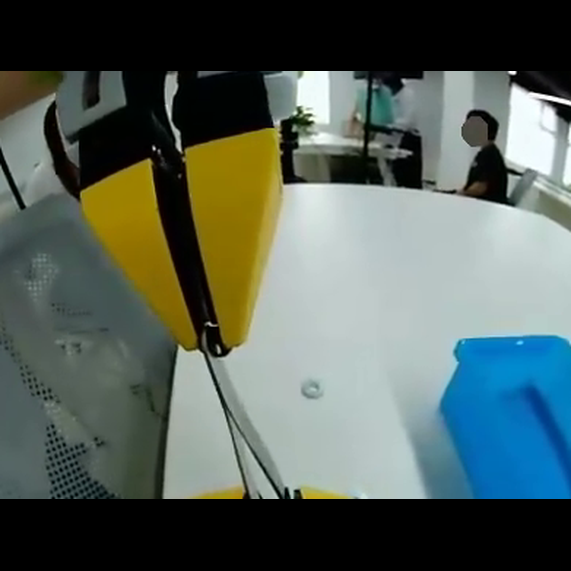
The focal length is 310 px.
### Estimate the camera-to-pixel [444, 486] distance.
Around 13.3 centimeters.

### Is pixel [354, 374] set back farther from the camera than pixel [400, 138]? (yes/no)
No.

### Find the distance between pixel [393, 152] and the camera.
Around 199.4 centimeters.

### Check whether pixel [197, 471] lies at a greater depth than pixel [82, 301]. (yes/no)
No.

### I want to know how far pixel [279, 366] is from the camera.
Around 21.9 centimeters.

